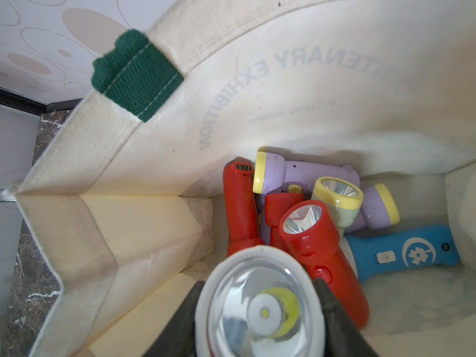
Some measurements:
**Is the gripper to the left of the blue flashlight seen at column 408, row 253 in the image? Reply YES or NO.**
YES

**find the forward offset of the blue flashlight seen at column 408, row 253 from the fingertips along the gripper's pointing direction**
8.9 cm

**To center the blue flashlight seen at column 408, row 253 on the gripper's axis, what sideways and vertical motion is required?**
15.1 cm right; 6.8 cm down

